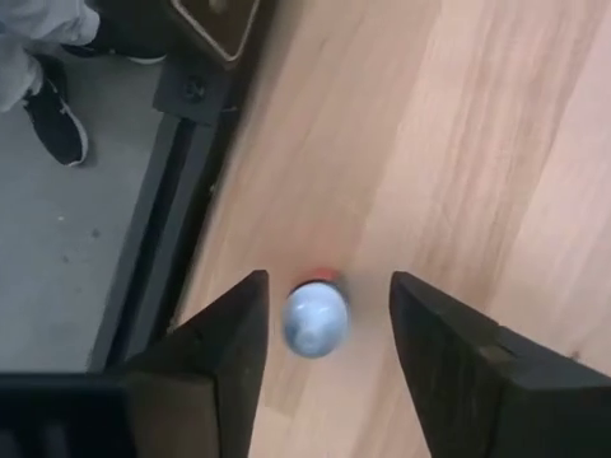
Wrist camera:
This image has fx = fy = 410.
What depth would a depth sensor at the camera report for the pale cap?
a: 10 cm b: 18 cm c: 6 cm d: 4 cm

a

